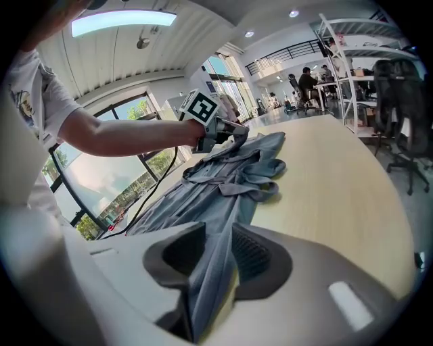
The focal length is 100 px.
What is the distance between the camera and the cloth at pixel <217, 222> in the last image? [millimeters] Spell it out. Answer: one hundred eighty-one millimetres
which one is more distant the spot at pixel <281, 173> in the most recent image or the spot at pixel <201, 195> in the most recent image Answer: the spot at pixel <201, 195> in the most recent image
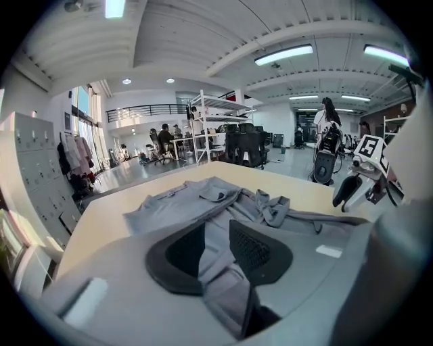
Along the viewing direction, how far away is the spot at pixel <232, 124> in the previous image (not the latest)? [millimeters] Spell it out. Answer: two hundred sixty millimetres
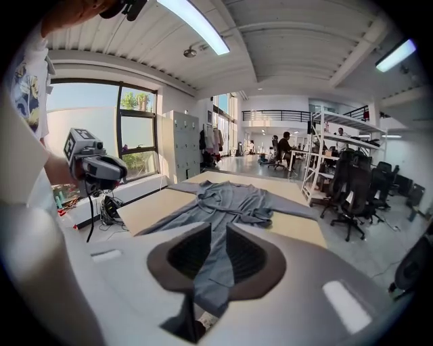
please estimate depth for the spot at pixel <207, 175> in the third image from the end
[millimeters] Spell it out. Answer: three hundred eighty-three millimetres
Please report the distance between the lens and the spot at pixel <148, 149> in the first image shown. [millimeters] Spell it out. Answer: two hundred seventeen millimetres
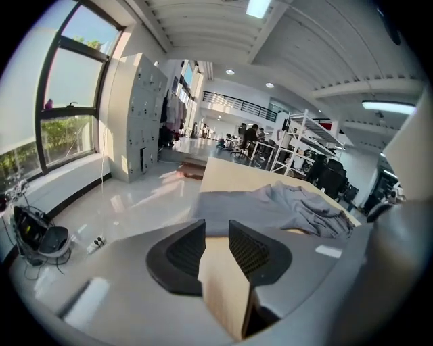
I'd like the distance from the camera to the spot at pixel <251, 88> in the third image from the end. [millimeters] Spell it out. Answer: three thousand one hundred ten millimetres
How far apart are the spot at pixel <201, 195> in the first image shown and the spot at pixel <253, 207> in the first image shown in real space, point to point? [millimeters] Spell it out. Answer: one hundred sixty-six millimetres
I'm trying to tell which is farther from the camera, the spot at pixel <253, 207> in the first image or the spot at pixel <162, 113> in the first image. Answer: the spot at pixel <162, 113> in the first image
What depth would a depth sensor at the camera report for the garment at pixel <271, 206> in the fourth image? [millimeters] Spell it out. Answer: two hundred eighty-eight millimetres
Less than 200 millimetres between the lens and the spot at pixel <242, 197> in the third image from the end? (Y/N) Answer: N
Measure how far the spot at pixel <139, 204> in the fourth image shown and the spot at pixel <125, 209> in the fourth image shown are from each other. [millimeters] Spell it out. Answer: one hundred seventy-six millimetres
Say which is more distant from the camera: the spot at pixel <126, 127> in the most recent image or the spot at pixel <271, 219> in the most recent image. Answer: the spot at pixel <126, 127> in the most recent image
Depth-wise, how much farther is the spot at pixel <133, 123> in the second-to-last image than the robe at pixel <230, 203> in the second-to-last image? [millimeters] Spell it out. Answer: one thousand one hundred seventy-seven millimetres
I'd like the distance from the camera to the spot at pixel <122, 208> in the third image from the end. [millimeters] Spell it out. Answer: three hundred thirty-eight millimetres
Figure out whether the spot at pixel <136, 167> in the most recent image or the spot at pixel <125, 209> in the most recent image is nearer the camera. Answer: the spot at pixel <125, 209> in the most recent image
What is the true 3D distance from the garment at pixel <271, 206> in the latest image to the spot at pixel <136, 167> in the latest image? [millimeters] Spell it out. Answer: one thousand eight hundred seventeen millimetres
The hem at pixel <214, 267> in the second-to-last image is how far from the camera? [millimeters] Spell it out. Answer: two hundred twenty-eight millimetres
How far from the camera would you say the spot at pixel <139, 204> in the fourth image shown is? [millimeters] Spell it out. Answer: one thousand thirty-five millimetres
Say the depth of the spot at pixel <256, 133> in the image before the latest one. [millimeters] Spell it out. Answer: six thousand three hundred ninety-six millimetres
